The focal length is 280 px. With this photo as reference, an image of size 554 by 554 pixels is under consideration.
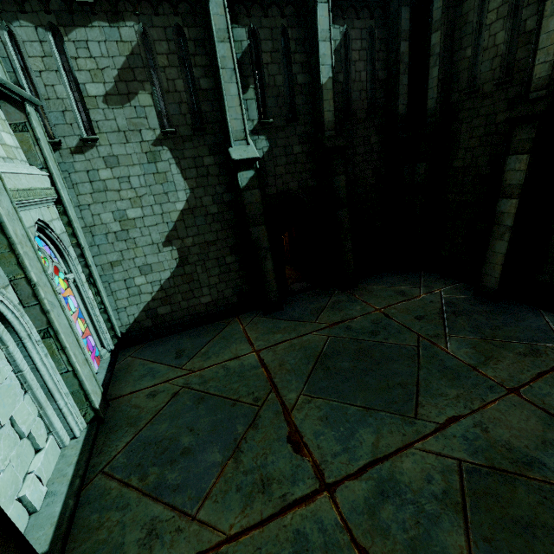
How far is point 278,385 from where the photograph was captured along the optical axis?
6.61 m

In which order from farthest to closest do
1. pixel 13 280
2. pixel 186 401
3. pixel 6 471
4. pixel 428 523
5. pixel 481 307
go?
pixel 481 307 > pixel 186 401 > pixel 13 280 > pixel 6 471 > pixel 428 523

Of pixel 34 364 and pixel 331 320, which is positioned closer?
pixel 34 364

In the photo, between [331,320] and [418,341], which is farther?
[331,320]

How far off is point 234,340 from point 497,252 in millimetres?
8424

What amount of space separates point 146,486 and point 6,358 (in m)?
3.29

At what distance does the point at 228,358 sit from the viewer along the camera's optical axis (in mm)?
7828

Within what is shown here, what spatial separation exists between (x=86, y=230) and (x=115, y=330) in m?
3.16

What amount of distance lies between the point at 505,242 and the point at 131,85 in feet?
37.8

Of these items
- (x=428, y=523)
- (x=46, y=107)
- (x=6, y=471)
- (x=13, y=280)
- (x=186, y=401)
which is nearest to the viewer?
(x=428, y=523)

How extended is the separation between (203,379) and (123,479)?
2555 millimetres

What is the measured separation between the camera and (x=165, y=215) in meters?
8.77

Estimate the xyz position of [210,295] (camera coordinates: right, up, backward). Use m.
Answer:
(-2.36, -0.66, -9.87)

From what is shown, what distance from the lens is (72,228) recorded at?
761cm

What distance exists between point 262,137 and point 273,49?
249cm

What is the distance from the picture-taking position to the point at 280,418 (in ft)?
18.8

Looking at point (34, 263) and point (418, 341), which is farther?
point (418, 341)

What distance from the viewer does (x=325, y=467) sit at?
471 cm

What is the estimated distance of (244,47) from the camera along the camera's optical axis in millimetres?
8266

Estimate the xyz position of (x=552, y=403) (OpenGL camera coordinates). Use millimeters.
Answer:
(5206, -2395, -5230)

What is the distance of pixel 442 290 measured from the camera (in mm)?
9812

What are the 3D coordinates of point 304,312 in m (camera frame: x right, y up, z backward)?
(0.96, -1.23, -9.70)

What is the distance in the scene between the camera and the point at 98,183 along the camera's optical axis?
7980 millimetres
